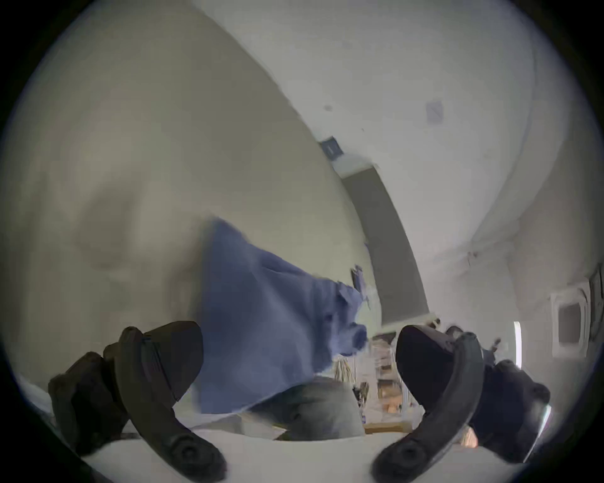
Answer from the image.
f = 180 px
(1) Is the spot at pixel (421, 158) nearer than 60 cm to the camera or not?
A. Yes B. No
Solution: B
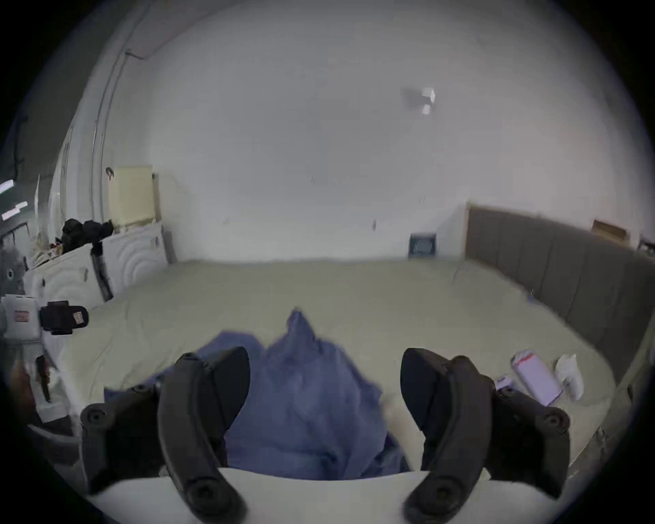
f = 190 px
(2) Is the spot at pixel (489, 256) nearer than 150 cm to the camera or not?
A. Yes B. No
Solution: A
